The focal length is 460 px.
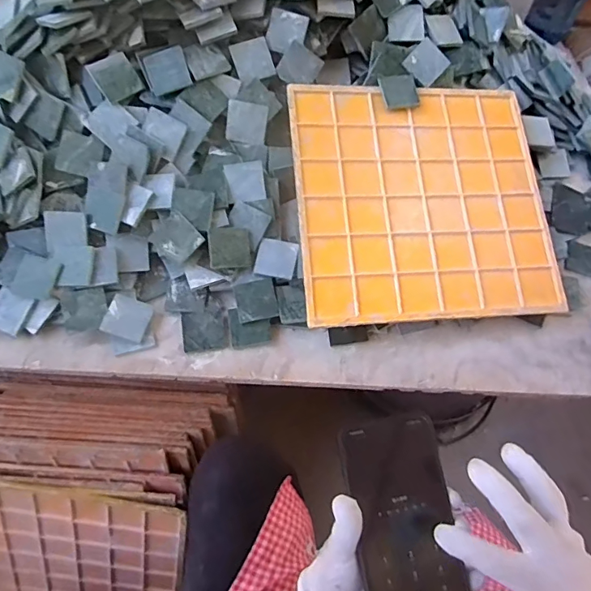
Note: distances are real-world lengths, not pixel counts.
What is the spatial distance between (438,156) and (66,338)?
1.704 feet

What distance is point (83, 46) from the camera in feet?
1.962

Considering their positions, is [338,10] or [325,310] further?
[338,10]

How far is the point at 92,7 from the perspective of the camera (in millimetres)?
575

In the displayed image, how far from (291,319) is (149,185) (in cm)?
23.9

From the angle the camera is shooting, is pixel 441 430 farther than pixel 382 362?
Yes

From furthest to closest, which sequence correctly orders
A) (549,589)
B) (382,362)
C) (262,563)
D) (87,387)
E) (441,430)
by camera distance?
(441,430) → (87,387) → (382,362) → (262,563) → (549,589)

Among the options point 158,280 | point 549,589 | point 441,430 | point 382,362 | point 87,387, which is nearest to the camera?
point 549,589

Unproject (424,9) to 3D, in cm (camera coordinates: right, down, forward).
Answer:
(17.7, -39.0, 63.9)

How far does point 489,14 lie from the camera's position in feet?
2.170

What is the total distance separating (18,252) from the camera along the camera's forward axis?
1.907 feet

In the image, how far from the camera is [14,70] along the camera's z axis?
58.8 cm

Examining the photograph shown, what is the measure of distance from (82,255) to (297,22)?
394 mm

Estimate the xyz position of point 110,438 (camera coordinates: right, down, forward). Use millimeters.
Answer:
(-260, 203, 666)

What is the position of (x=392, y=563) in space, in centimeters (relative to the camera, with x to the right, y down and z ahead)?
(7.4, 20.2, 33.9)

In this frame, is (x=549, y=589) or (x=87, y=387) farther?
(x=87, y=387)

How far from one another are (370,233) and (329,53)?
0.917ft

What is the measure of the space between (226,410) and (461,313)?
36.2 cm

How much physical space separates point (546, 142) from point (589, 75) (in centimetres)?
34.7

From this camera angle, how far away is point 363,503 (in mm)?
351

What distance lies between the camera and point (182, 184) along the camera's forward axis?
59.5 centimetres

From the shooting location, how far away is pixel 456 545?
1.003 ft

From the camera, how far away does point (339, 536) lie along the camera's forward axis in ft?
1.112
